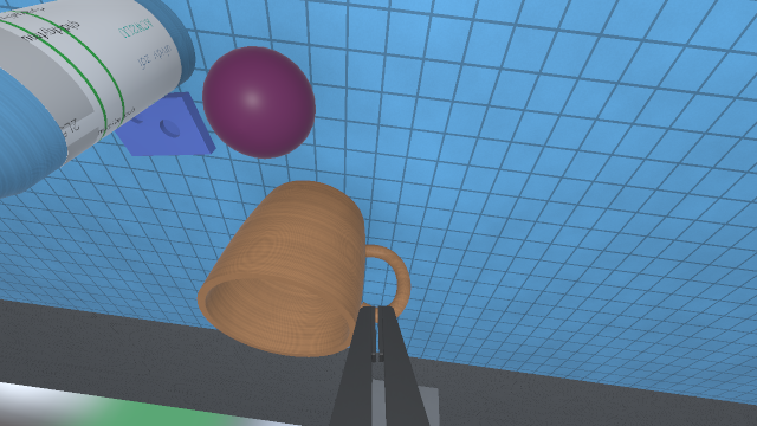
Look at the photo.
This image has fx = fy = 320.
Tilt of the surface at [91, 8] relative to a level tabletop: 90°
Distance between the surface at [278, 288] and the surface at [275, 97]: 163 millimetres
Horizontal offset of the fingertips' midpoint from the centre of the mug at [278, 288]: 88 millimetres
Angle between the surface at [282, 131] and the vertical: 51°
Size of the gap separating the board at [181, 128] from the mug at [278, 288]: 46 millimetres
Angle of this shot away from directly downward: 43°
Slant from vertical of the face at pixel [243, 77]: 40°
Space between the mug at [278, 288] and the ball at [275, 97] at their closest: 37 millimetres
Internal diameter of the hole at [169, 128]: 13 millimetres
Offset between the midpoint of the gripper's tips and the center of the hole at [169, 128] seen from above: 148 millimetres
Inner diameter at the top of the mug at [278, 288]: 89 millimetres
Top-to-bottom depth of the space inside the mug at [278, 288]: 86 millimetres
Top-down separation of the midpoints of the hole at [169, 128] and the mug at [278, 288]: 117 millimetres
